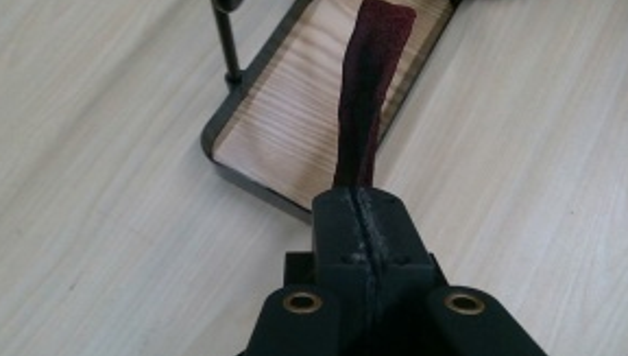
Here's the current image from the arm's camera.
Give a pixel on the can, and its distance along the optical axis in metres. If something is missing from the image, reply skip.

skip

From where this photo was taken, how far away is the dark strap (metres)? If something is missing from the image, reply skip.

0.131m

